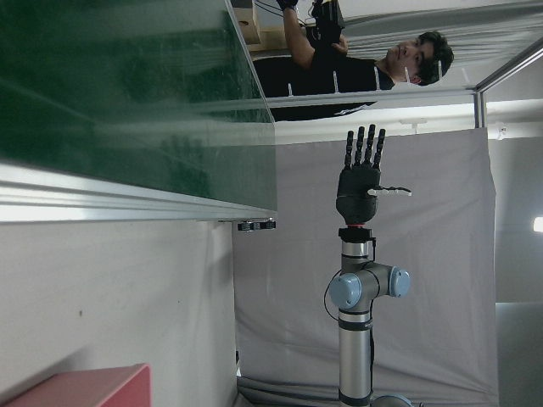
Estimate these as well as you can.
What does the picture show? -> A sideways view of a workspace with a robot arm and black robotic hand in front of a grey curtain, a green surface, and a person in a black shirt.
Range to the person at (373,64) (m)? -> 1.71m
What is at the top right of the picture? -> A person in a black shirt
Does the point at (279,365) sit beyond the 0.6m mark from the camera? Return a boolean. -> true
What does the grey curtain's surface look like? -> It is plain fabric with creases and folds.
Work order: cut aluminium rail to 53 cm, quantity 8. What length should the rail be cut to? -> The rail should be cut to 53 cm.
